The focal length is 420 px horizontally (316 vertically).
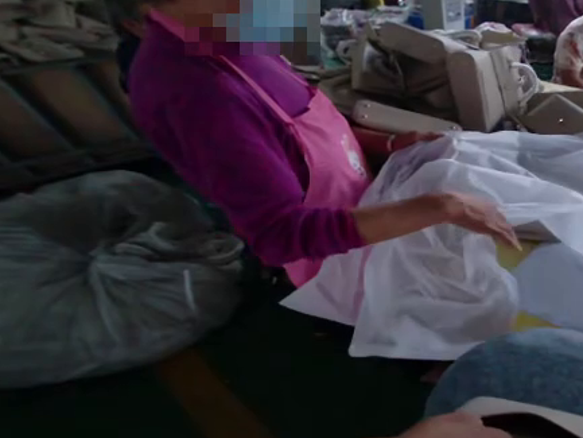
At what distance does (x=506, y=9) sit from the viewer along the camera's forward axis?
3.173 m

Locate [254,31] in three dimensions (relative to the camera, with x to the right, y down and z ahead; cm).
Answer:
(-4.4, -32.0, 59.8)

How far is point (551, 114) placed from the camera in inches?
34.14

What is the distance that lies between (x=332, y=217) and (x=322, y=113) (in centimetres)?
28.8

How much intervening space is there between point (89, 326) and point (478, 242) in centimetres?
154.0

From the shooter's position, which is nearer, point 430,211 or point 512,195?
point 430,211

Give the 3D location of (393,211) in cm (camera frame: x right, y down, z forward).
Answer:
(12.6, -1.3, 54.7)

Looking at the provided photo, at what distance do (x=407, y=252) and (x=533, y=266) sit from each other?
0.810ft

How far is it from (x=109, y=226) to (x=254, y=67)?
62.21 inches

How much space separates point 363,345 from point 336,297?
0.169 metres

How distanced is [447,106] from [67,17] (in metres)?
1.983

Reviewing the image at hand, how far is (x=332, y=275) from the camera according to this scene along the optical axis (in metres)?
0.812

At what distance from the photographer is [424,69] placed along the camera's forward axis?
3.295 feet

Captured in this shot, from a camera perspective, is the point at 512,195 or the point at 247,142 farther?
the point at 512,195

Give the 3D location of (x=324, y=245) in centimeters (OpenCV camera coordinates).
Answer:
(4.2, 4.5, 57.3)

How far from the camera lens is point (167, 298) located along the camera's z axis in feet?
5.696

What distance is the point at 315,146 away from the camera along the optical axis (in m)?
0.702

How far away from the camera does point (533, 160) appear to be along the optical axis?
0.797 m

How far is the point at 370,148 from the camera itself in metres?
0.900

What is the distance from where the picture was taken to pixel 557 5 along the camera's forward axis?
200.4cm
